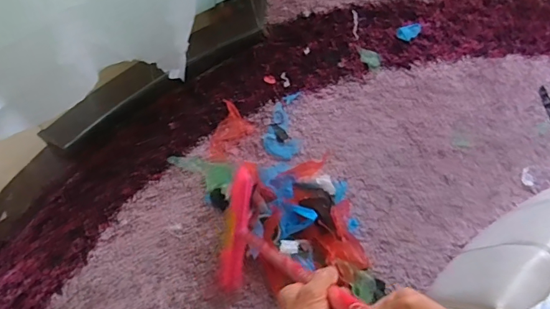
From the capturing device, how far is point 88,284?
1.131 metres

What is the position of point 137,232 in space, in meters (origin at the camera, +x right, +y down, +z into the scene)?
(-0.388, 0.220, 1.177)

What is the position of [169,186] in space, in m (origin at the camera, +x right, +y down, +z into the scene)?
(-0.309, 0.092, 1.224)

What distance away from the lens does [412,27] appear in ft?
4.887

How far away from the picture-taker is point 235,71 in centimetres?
135.4

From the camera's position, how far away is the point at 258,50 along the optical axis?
4.541 feet

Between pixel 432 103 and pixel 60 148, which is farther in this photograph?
pixel 432 103

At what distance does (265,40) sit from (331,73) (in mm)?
238

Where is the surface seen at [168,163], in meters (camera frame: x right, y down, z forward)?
(-0.313, 0.028, 1.232)

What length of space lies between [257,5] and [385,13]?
18.42 inches

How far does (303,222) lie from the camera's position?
1.187m

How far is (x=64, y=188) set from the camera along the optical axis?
3.847 ft

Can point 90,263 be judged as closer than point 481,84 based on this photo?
Yes

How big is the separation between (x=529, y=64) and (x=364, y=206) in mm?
755

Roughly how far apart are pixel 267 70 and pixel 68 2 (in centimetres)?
80.6

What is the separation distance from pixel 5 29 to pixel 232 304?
2.850ft

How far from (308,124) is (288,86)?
14.1cm

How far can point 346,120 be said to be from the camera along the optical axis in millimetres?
1366

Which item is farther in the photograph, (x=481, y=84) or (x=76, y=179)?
(x=481, y=84)

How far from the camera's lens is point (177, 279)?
3.822ft

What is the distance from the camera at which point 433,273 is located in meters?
1.252

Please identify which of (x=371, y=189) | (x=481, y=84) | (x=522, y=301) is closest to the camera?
(x=522, y=301)

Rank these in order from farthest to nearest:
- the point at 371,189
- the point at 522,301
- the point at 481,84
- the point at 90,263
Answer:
1. the point at 481,84
2. the point at 371,189
3. the point at 90,263
4. the point at 522,301
